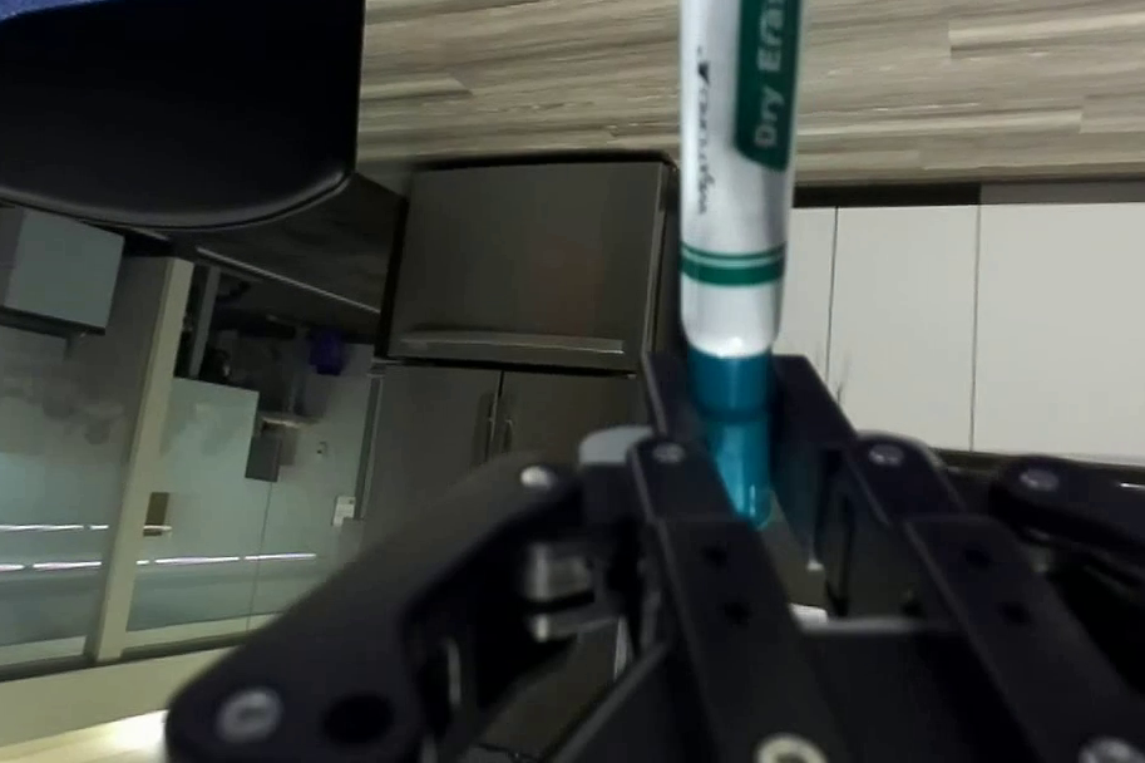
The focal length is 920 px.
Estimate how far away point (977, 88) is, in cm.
222.4
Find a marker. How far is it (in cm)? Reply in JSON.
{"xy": [743, 112], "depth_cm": 13.1}
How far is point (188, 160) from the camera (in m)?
0.818
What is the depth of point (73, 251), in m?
4.396
